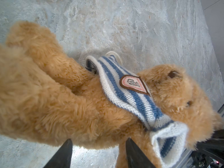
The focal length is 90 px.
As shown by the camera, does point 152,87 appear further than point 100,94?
Yes

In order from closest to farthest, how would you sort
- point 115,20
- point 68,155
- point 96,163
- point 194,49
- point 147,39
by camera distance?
1. point 68,155
2. point 96,163
3. point 115,20
4. point 147,39
5. point 194,49

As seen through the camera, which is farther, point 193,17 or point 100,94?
point 193,17

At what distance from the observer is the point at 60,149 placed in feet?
0.23

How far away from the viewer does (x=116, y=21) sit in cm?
25.2

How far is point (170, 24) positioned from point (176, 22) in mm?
34

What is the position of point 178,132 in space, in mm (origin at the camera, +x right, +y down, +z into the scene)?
(68, 47, 105)

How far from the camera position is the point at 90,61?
0.523ft

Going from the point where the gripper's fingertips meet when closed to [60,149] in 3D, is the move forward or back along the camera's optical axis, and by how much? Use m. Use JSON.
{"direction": "back", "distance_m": 0.021}

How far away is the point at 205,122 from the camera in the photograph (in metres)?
0.13

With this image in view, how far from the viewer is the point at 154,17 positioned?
325 millimetres

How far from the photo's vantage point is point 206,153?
350 millimetres

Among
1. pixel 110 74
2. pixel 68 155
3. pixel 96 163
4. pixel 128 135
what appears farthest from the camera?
pixel 96 163

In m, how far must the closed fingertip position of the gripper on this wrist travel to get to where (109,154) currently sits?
0.14

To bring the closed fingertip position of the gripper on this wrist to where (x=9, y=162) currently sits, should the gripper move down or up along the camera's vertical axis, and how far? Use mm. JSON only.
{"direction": "down", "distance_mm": 59}

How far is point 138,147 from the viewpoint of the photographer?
8.0 cm

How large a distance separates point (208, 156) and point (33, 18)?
23.94 inches

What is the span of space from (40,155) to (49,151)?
1.6 cm

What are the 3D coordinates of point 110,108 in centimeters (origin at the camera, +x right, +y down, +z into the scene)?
(-0.3, 2.7, 11.0)

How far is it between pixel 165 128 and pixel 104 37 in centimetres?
20.7

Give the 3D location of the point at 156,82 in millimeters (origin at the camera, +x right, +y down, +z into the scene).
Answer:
(63, -1, 149)

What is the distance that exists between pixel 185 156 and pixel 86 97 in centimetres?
39.0

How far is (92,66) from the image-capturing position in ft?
0.54

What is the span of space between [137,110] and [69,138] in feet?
0.26

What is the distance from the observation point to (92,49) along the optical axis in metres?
0.21

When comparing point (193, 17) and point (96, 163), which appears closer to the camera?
point (96, 163)

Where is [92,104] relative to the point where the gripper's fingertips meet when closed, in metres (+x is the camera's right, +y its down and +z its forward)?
(-0.010, -0.032, 0.021)
